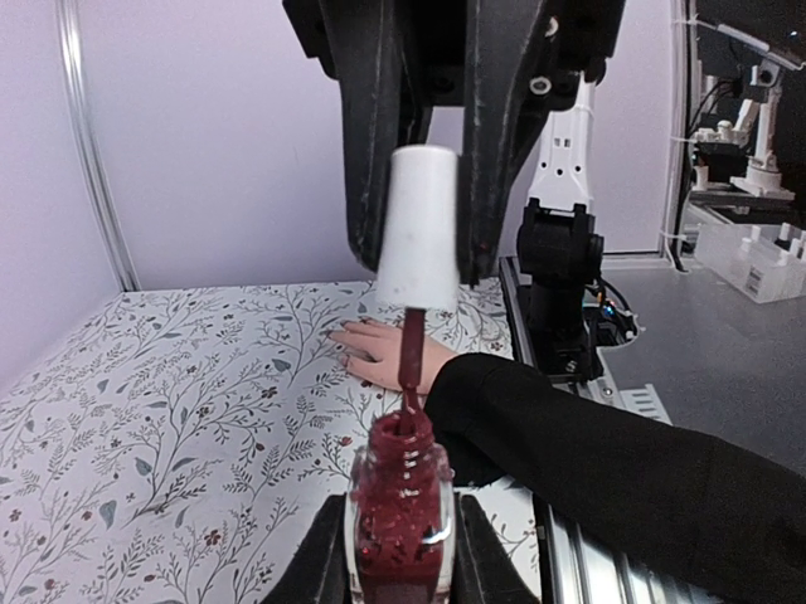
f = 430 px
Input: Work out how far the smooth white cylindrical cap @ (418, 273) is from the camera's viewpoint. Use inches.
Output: approximately 3.0 inches
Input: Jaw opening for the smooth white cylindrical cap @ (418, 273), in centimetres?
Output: approximately 1.3 centimetres
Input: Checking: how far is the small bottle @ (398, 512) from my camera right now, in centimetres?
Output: approximately 7.0 centimetres
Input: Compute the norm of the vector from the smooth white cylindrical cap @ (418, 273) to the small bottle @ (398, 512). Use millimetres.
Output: approximately 43 millimetres
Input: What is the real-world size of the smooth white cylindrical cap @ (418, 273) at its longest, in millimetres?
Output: approximately 30 millimetres
